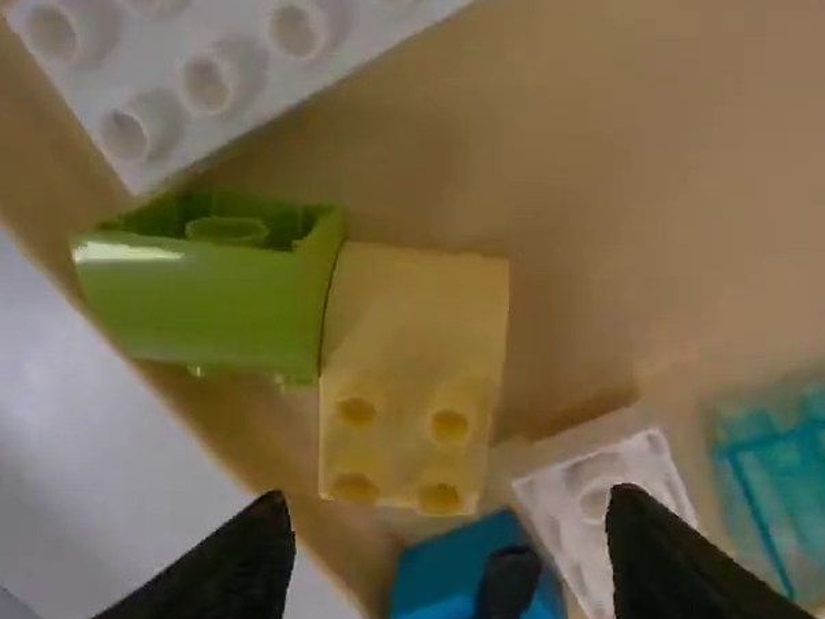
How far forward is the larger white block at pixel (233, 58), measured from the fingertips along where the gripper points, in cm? About 2.5 cm along the axis.
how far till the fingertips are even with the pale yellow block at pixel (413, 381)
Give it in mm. About 11 mm.
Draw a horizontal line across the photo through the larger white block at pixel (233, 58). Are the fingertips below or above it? In the photo, the fingertips are below the larger white block at pixel (233, 58).
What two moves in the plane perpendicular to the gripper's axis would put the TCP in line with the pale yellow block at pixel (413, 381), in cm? Go 0.7 cm left and 2.2 cm up.
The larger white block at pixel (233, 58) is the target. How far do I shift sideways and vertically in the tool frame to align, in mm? You'd move 35 mm left and 73 mm up.
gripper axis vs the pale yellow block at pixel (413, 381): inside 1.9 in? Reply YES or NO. YES
